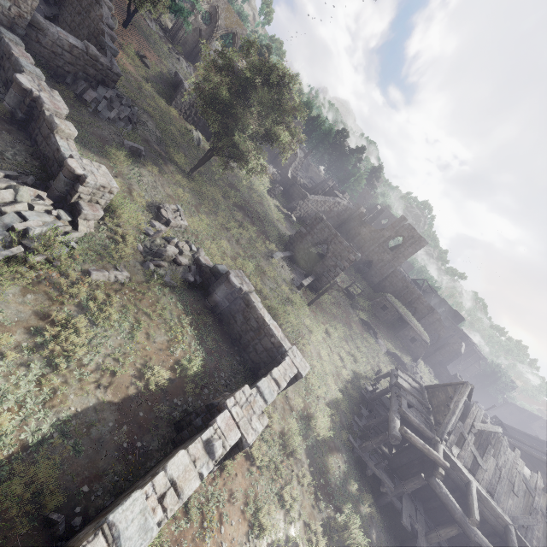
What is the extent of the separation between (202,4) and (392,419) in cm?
5591

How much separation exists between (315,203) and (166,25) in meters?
43.1

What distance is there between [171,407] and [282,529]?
5765mm

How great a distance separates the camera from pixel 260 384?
9148mm

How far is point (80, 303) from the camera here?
341 inches

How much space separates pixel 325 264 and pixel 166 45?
1445 inches

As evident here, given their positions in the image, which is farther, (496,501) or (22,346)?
(496,501)

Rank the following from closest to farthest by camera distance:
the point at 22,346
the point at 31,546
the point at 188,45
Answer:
the point at 31,546 → the point at 22,346 → the point at 188,45

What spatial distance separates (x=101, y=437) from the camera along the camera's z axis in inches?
276

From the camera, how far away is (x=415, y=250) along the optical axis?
1683 inches

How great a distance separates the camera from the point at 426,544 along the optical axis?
42.8ft

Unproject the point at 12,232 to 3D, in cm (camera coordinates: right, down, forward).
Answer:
(-767, -119, 804)

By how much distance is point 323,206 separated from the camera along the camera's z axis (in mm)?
41844

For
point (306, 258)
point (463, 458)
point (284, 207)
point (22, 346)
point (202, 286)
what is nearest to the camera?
point (22, 346)

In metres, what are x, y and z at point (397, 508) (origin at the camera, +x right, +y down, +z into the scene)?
(6.27, 11.82, 13.78)

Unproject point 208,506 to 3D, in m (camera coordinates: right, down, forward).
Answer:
(-1.85, 6.68, 7.85)

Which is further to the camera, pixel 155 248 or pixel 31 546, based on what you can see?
pixel 155 248

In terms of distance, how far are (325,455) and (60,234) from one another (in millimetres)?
14169

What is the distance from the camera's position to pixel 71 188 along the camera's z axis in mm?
9789

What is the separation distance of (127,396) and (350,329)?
83.4ft

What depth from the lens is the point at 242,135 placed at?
15.5 metres

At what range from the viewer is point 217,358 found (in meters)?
11.9

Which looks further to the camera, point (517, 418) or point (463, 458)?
point (517, 418)
